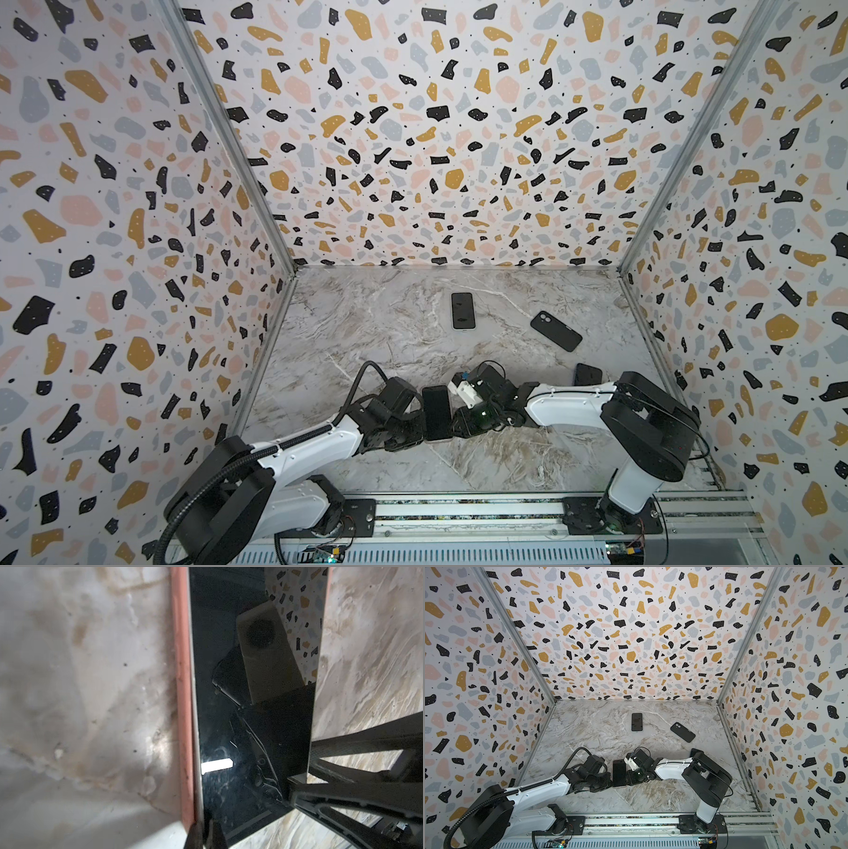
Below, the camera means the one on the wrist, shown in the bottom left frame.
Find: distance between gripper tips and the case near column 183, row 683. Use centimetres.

6.5

